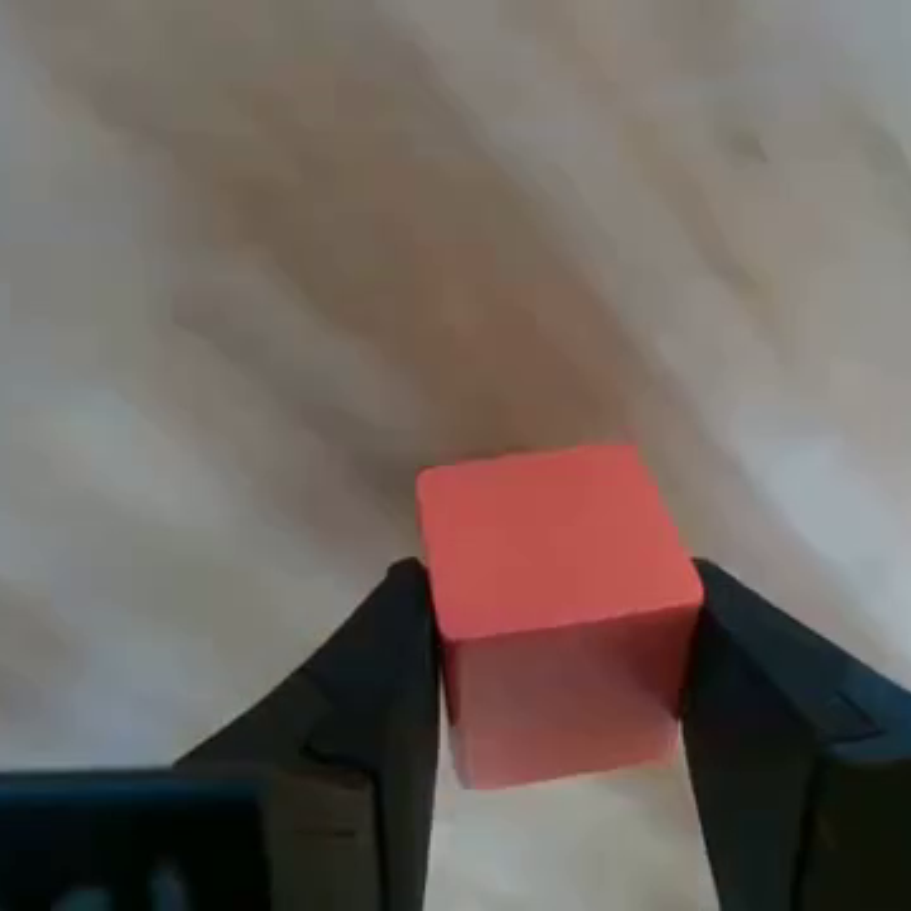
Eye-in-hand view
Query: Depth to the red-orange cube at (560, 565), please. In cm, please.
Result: 9.3 cm
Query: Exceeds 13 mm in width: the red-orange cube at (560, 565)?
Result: Yes
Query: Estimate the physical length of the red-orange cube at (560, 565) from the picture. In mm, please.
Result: 40 mm
